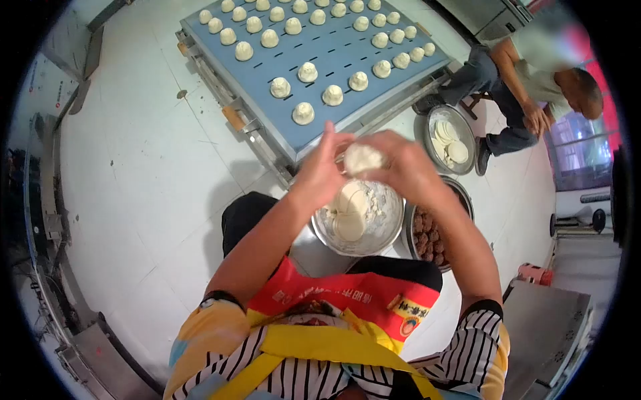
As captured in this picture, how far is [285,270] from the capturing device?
0.430 meters

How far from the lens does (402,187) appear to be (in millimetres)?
243

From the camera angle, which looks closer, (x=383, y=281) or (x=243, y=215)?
(x=383, y=281)

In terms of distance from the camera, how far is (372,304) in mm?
480

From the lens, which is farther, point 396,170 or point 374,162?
point 374,162

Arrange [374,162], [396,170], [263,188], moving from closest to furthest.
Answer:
[396,170]
[374,162]
[263,188]

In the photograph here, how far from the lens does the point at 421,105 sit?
2.953ft

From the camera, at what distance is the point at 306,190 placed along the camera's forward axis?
287mm

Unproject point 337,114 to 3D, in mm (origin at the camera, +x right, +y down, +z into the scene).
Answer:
(73, -274, 624)

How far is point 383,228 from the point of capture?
0.828 metres

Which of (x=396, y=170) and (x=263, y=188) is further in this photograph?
(x=263, y=188)

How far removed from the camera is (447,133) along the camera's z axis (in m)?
0.911

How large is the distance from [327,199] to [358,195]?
0.521 m

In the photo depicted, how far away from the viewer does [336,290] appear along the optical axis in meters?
0.534

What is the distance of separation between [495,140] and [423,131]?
1.791 feet

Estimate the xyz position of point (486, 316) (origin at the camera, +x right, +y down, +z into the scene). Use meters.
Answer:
(0.247, 0.170, 0.175)

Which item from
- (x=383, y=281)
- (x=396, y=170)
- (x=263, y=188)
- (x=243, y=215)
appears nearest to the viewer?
(x=396, y=170)

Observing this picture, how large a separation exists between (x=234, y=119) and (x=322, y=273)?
2.214ft

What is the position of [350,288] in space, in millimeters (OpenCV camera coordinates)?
(103, 263, 547)

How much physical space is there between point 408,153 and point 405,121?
84.3 centimetres

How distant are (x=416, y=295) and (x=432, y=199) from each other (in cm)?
34.3

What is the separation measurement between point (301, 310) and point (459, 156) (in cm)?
107.5

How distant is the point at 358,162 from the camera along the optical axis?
0.289 metres
